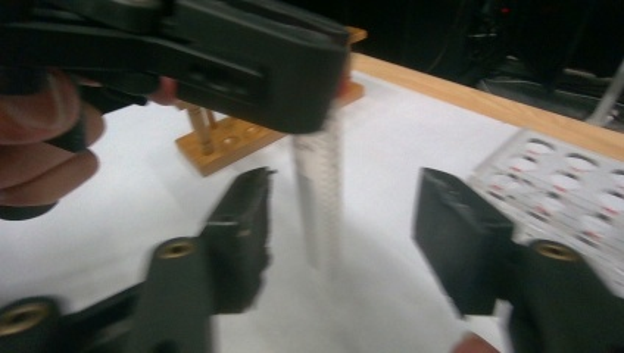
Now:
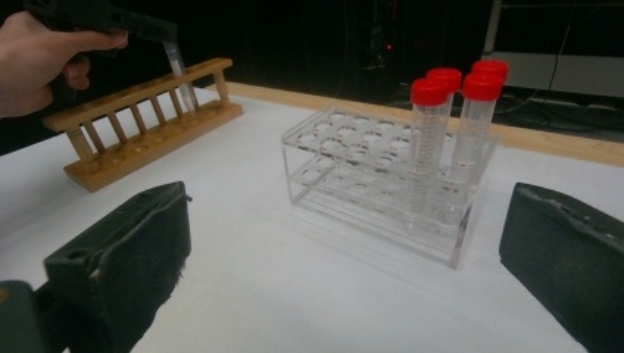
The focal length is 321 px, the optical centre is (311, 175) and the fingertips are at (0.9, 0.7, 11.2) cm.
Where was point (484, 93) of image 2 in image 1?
out of view
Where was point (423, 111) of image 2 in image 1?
out of view
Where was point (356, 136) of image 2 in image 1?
[589, 193]
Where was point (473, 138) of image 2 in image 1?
out of view
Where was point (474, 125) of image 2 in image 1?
out of view
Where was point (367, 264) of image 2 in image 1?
out of view
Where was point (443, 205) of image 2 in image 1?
out of view
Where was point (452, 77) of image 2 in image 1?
out of view
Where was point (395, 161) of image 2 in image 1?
out of view
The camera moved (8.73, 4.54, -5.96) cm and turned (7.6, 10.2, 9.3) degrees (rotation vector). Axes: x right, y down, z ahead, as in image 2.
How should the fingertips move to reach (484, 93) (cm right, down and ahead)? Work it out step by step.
Match in image 1: out of view, so can't triangulate
Depth by eye ≈ 18.6 cm
Right of the camera = (x - centre x) * depth / focal length = (484 - 311) * 18.6 / 321 = 10.0 cm
Down from the camera = (y - centre y) * depth / focal length = (93 - 175) * 18.6 / 321 = -4.8 cm
From the fingertips = (right, down, depth) - fingertips = (10.0, -4.8, 18.6) - (0.9, 0.7, 11.2) = (9.1, -5.5, 7.4) cm
Would closing now pinch that exact spot? no
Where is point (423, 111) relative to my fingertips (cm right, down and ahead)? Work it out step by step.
Match in image 1: out of view, so can't triangulate
Depth by eye ≈ 19.1 cm
Right of the camera = (x - centre x) * depth / focal length = (423 - 311) * 19.1 / 321 = 6.7 cm
Down from the camera = (y - centre y) * depth / focal length = (111 - 175) * 19.1 / 321 = -3.8 cm
From the fingertips = (right, down, depth) - fingertips = (6.7, -3.8, 19.1) - (0.9, 0.7, 11.2) = (5.8, -4.5, 7.9) cm
Would closing now pinch that exact spot? no
